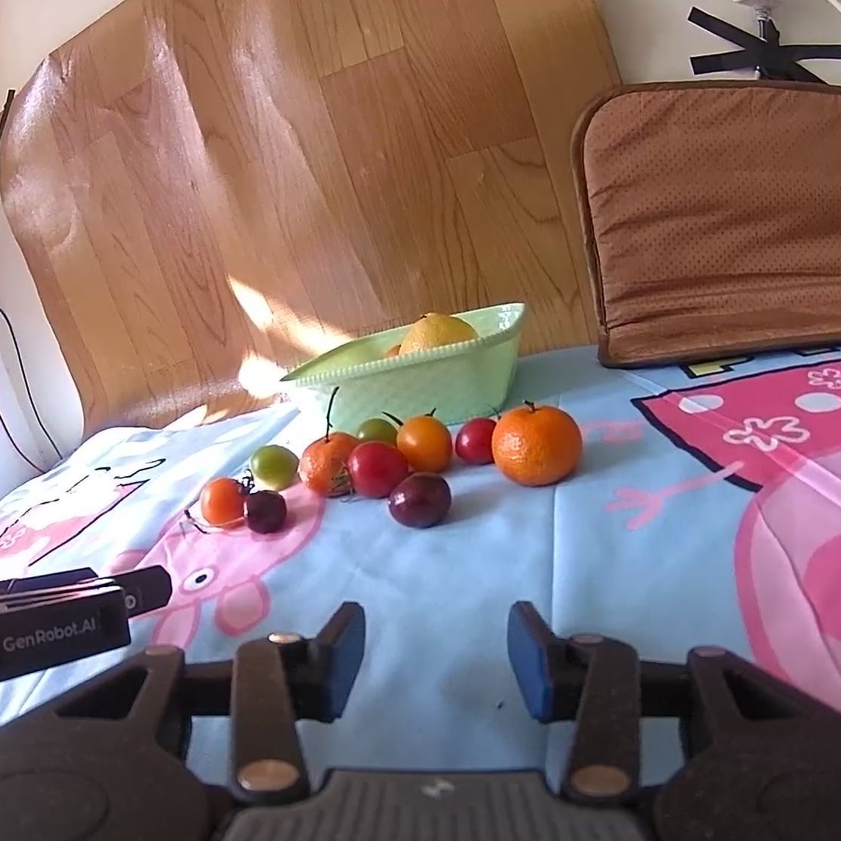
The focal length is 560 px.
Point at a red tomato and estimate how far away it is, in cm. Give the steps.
Location: (377, 468)
Endpoints: (353, 490), (395, 448)
Apparent size = √((395 - 353)² + (490 - 448)²) = 59 px
Physical size ≈ 3.1 cm
Distance = focal length × physical size / apparent size = 560 × 3.1 / 59 = 29.4 cm
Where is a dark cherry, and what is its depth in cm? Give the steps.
Location: (419, 500)
Endpoints: (387, 501), (451, 501)
Apparent size = 451 - 387 = 64 px
Physical size ≈ 2.9 cm
Distance = focal length × physical size / apparent size = 560 × 2.9 / 64 = 25.4 cm
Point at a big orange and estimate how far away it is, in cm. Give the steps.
Location: (536, 445)
Endpoints: (490, 444), (582, 444)
Apparent size = 582 - 490 = 92 px
Physical size ≈ 4.3 cm
Distance = focal length × physical size / apparent size = 560 × 4.3 / 92 = 26.2 cm
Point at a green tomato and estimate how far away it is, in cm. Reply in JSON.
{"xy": [274, 466], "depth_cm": 34.1}
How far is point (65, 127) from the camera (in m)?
0.49
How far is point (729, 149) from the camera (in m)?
0.39
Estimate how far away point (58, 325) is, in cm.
65.2
